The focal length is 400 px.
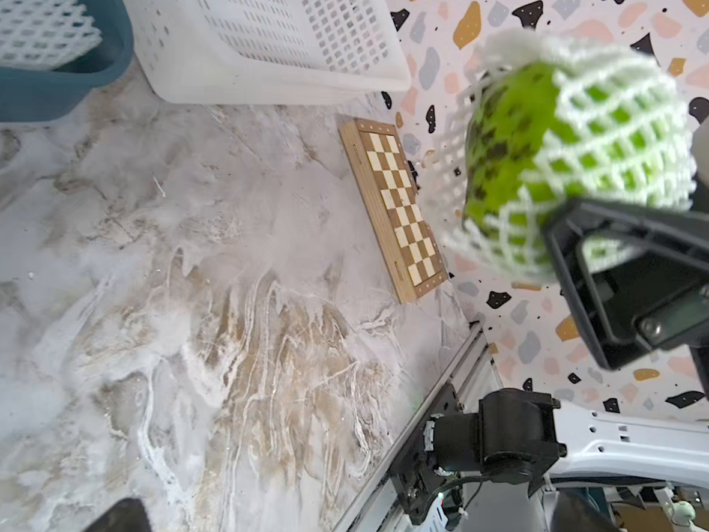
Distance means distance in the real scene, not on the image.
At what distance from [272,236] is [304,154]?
126 millimetres

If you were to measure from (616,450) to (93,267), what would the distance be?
496 millimetres

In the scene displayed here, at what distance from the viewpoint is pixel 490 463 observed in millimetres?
428

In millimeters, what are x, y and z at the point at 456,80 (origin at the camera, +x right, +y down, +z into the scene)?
(172, -292, 700)

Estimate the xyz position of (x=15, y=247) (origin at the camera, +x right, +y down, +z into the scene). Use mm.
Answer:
(-192, -10, 228)

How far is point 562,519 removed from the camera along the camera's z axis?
87mm

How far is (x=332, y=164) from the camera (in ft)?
1.690

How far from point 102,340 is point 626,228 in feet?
0.905

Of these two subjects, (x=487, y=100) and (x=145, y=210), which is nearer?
(x=487, y=100)

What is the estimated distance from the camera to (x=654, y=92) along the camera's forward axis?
12.9cm

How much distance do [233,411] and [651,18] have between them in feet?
2.308

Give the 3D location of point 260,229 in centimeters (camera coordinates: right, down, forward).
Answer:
(-8.9, -3.1, 38.4)

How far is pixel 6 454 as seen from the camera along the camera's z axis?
7.76 inches

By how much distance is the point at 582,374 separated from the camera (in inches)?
27.70

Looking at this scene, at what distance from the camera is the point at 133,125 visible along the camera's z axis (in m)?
0.311

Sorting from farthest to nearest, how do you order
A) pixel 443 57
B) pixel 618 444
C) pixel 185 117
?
pixel 443 57
pixel 618 444
pixel 185 117

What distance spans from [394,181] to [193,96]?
0.305m

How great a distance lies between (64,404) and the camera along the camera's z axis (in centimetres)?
22.3

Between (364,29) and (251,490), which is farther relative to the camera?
(364,29)

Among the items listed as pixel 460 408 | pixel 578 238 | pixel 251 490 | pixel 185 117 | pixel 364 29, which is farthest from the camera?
pixel 460 408

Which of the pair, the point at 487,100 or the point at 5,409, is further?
the point at 5,409

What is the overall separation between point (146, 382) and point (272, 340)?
0.114 meters

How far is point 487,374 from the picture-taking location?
713mm
